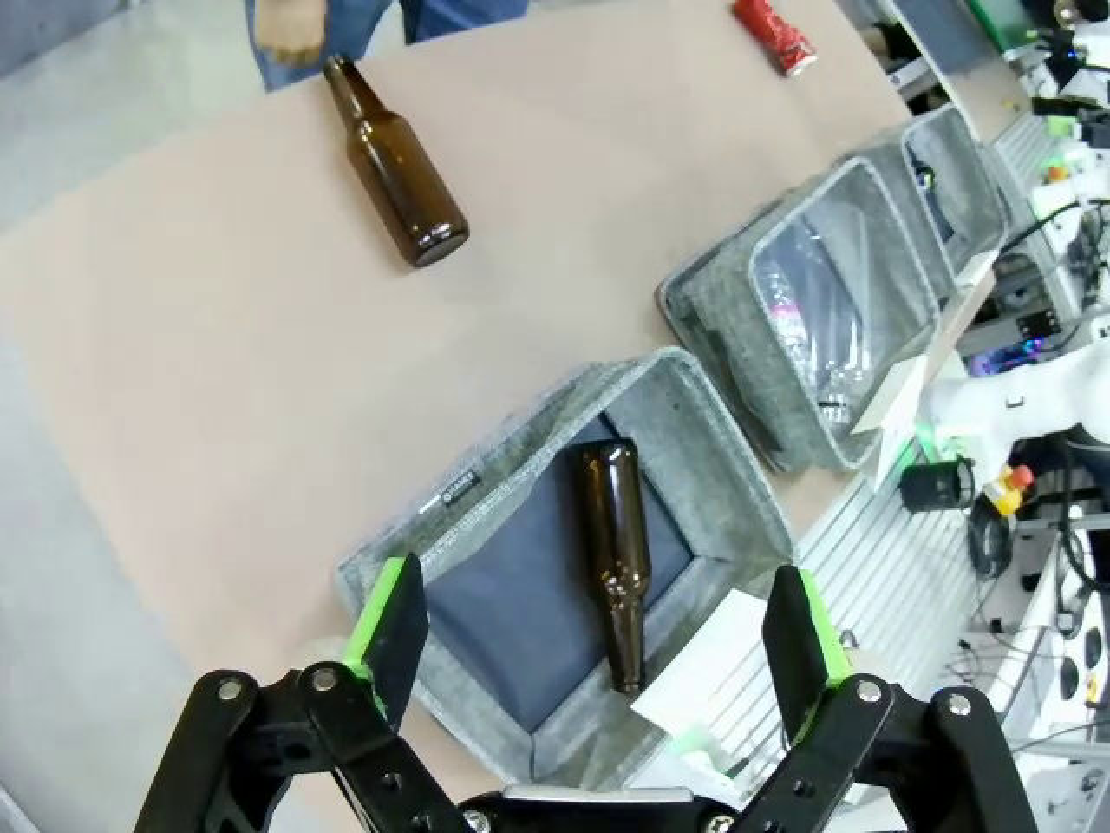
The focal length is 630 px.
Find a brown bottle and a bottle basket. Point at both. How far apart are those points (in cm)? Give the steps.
Brown bottle: pixel (611, 556), depth ≈ 46.6 cm
Bottle basket: pixel (436, 547), depth ≈ 34.9 cm
Offset in the image plane ≈ 11.4 cm
Depth offset = 46.6 − 34.9 = 11.7 cm
Distance = √(offset in the image plane² + depth offset²) = √(11.4² + 11.7²) = 16.3 cm
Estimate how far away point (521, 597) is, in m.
0.469
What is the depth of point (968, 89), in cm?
135.3
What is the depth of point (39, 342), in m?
0.346
